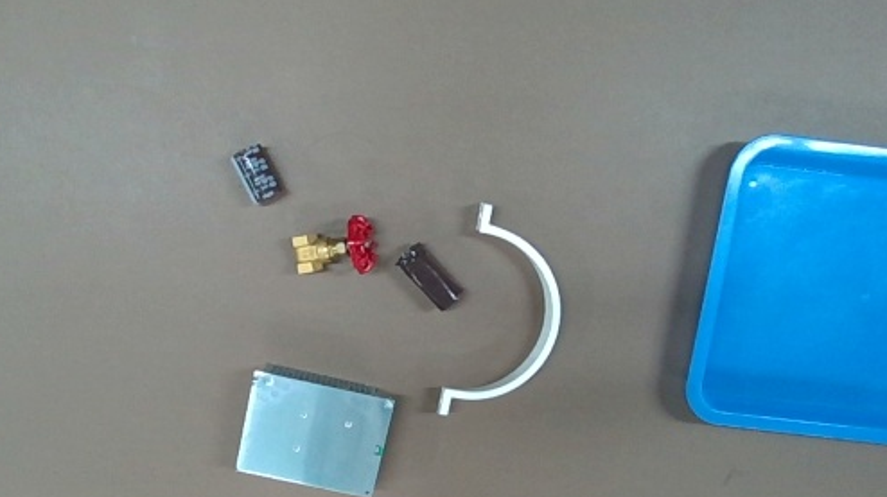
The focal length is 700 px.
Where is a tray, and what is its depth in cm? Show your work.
Position in the image: (817, 291)
Edges: (802, 435), (834, 144)
Span in pixels = √((834 − 802)² + (435 − 144)²) = 293 px
Physical span ≈ 26.3 cm
Distance = focal length × physical span / span in pixels = 700 × 26.3 / 293 = 62.8 cm
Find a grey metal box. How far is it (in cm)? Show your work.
Position in the image: (316, 431)
Edges: (247, 416), (386, 446)
Span in pixels = √((386 − 247)² + (446 − 416)²) = 142 px
Physical span ≈ 13.0 cm
Distance = focal length × physical span / span in pixels = 700 × 13.0 / 142 = 64.1 cm
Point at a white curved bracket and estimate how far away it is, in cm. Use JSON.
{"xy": [552, 309], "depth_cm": 63.4}
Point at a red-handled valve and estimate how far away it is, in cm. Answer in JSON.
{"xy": [342, 246], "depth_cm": 62.6}
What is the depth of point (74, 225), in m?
0.646
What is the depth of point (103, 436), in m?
0.683
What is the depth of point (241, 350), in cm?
66.6
